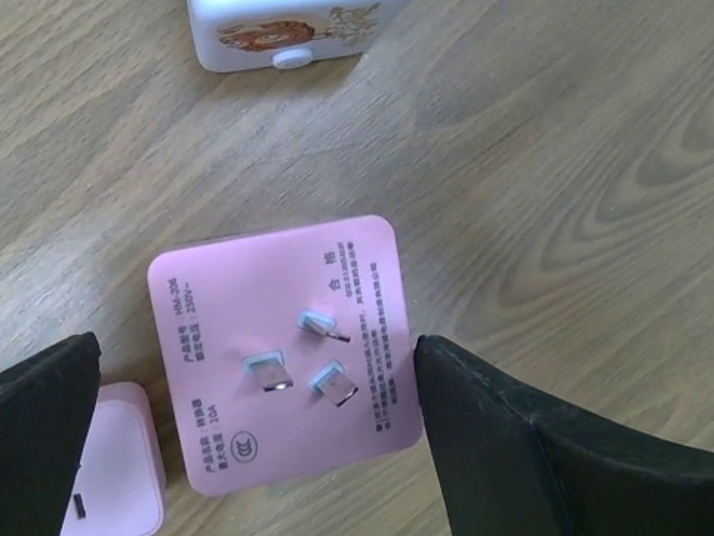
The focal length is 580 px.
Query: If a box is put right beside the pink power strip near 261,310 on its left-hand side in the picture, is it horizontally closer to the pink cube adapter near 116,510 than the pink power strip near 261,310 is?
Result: Yes.
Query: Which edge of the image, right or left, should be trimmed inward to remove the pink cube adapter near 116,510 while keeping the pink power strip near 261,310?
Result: Left.
